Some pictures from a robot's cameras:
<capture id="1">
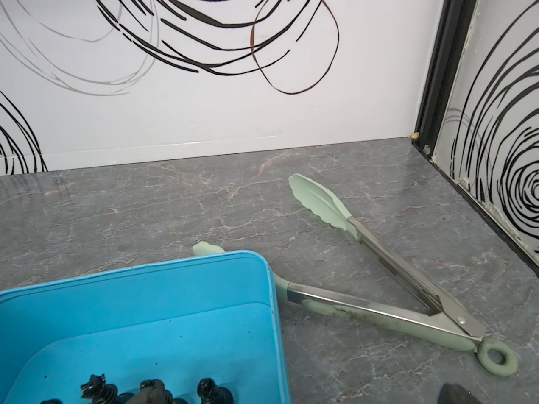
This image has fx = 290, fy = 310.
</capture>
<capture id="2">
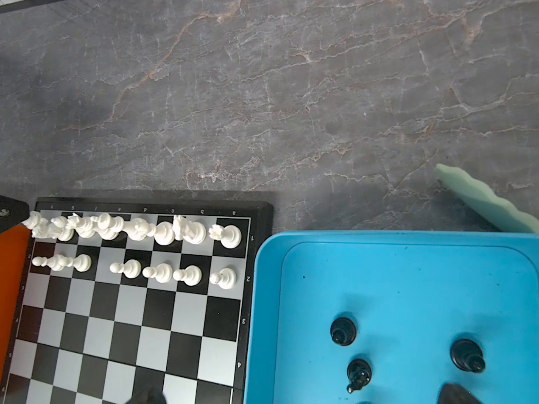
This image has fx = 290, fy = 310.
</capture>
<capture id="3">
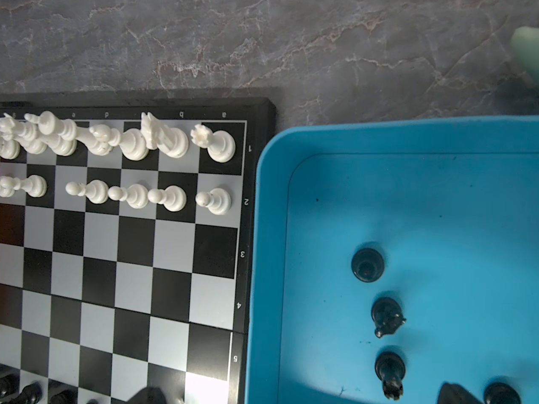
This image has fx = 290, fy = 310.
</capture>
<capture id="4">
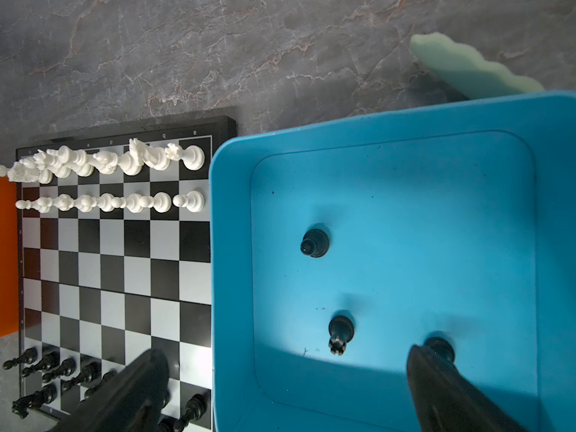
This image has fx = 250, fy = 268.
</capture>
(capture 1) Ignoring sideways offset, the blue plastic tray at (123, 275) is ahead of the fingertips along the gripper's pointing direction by 9.5 centimeters.
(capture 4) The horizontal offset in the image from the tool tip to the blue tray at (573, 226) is 13.3 centimeters right.
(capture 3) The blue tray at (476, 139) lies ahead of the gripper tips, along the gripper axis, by 7.6 centimeters.
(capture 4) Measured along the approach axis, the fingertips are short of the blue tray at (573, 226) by 3.8 centimeters.
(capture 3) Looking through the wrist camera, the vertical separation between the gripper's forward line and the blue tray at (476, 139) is 6.6 centimeters up.
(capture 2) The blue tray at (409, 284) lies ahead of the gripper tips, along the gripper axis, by 11.0 centimeters.
